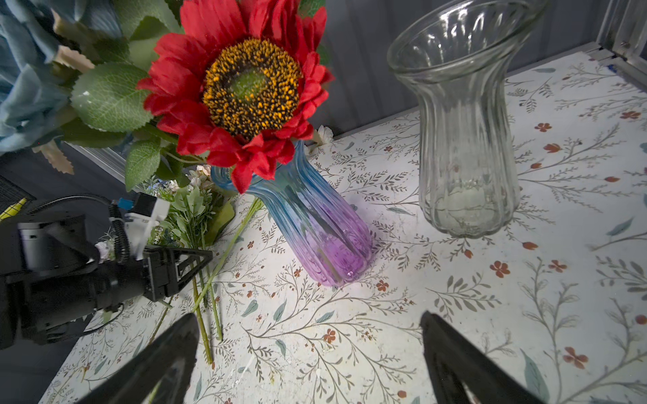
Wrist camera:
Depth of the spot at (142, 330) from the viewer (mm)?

~477 millimeters

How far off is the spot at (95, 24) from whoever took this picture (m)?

~0.146 meters

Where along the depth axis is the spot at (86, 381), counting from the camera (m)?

~0.465 meters

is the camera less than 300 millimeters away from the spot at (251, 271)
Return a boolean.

False

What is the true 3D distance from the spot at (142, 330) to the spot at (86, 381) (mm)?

~141 millimeters

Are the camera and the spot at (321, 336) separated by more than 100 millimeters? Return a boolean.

True

